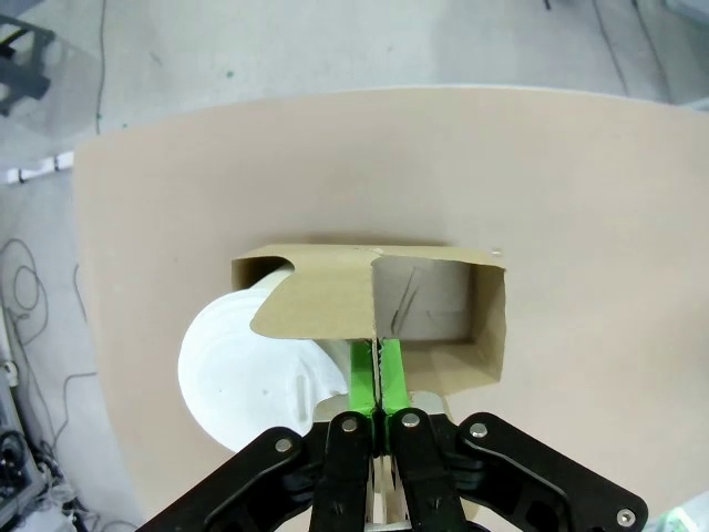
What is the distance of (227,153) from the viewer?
37.2cm

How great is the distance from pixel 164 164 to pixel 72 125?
1.329m

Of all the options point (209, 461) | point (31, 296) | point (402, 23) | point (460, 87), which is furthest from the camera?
point (31, 296)

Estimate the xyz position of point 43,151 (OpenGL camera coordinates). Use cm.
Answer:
(-126.5, 49.1, -123.6)

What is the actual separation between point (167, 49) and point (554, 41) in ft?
4.592

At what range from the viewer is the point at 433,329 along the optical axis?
388 millimetres

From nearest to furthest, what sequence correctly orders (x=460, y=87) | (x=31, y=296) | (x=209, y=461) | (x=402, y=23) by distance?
(x=460, y=87) → (x=209, y=461) → (x=402, y=23) → (x=31, y=296)

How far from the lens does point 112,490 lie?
134.8 centimetres

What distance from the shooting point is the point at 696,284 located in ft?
1.251

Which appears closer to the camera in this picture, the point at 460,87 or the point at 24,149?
the point at 460,87

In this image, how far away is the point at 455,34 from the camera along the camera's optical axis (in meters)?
1.164

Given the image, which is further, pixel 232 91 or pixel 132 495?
pixel 132 495

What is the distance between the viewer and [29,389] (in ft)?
4.316

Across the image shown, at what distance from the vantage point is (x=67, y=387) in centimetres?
131.2

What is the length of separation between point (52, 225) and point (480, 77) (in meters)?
1.673

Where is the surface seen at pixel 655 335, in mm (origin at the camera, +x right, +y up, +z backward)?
(367, -77, -388)

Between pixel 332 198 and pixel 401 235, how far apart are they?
7.4 cm

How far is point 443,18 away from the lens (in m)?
1.159

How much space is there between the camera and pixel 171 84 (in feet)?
3.972

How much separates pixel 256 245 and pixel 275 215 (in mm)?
35

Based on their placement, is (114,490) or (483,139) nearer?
(483,139)

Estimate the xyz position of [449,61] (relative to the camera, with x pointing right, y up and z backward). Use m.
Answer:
(0.313, 0.692, -1.175)

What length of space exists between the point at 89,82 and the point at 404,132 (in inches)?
59.23
